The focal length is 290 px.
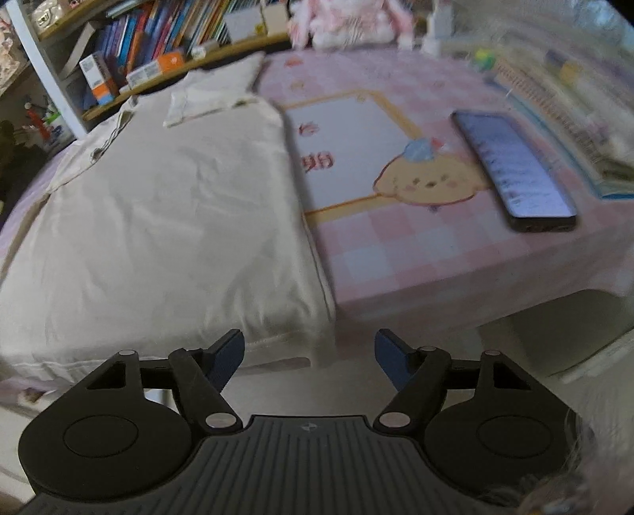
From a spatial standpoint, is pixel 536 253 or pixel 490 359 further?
pixel 536 253

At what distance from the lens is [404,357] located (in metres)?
0.10

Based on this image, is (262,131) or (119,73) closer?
(262,131)

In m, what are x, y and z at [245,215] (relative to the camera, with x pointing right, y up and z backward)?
(-0.049, 0.040, -0.235)

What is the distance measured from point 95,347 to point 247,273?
0.481ft

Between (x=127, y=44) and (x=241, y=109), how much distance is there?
0.48m

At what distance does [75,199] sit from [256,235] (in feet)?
1.14

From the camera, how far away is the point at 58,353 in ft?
0.64

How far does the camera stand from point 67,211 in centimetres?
32.9

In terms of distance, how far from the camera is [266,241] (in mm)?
213

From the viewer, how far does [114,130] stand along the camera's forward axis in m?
0.44

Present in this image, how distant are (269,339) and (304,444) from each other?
0.426 feet

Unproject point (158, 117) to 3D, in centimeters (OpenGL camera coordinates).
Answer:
(-25.9, 25.9, -42.7)

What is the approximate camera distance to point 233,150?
0.30m

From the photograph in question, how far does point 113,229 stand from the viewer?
0.27 metres

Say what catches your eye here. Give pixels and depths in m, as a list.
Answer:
- black phone [511,170]: 0.199 m
- cartoon mat [356,150]: 0.260 m

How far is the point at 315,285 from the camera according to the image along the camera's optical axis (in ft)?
0.59
